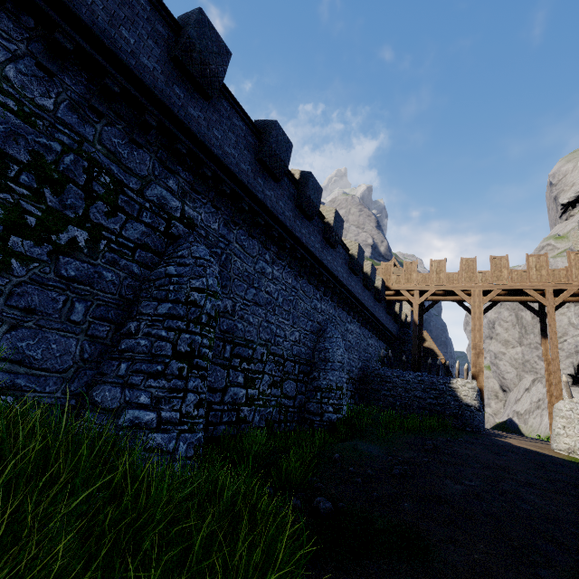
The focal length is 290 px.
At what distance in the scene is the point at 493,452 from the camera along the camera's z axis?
12.4 m

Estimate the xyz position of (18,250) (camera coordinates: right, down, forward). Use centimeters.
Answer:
(-519, -75, 555)

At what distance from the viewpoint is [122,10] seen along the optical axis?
675 centimetres

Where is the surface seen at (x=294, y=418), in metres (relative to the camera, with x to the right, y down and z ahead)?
(0.24, 6.22, 13.96)

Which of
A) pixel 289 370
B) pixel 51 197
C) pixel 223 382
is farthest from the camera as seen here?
pixel 289 370

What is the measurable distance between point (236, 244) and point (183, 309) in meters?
4.04

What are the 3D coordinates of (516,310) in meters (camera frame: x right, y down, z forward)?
(39.68, 3.72, 50.69)

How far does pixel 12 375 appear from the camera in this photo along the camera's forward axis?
215 inches

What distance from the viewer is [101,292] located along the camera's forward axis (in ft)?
22.2

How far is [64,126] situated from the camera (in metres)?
6.19

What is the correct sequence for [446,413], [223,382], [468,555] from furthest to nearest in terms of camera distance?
[446,413] > [223,382] > [468,555]

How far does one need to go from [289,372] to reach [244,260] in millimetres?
5869

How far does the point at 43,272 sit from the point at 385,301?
24.8m

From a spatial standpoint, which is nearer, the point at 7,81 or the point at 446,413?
the point at 7,81

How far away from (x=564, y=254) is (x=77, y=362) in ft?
198

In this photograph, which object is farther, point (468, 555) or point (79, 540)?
point (468, 555)

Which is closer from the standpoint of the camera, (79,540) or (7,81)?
(79,540)

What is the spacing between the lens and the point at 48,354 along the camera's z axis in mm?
5922

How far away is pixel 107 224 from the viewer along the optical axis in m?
6.89

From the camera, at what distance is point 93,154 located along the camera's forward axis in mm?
6660

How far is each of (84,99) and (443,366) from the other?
37.7 m

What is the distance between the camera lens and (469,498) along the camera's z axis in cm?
769

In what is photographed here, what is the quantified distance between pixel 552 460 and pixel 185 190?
1791cm
